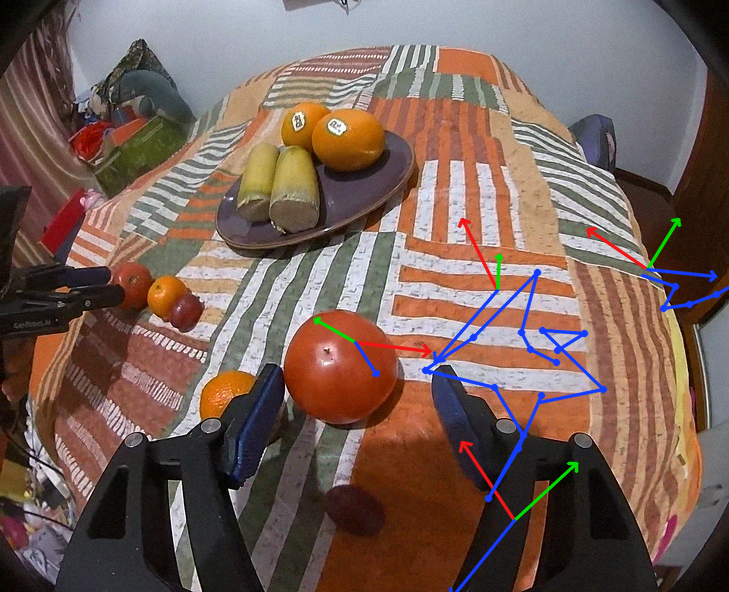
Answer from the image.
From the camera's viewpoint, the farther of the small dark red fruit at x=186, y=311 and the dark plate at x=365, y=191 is the dark plate.
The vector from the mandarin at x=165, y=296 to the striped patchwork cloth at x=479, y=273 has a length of 9 in.
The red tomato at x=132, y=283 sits 8 in from the camera.
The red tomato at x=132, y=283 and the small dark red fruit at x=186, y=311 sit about 4 in from each other.
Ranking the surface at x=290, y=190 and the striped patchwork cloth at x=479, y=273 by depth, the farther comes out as the surface at x=290, y=190.
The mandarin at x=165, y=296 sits 7 in from the camera.
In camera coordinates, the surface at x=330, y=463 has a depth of 4 in.
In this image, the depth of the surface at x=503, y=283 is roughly 6 in.
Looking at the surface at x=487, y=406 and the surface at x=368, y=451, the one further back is the surface at x=368, y=451.
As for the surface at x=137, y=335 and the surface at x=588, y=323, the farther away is the surface at x=137, y=335.
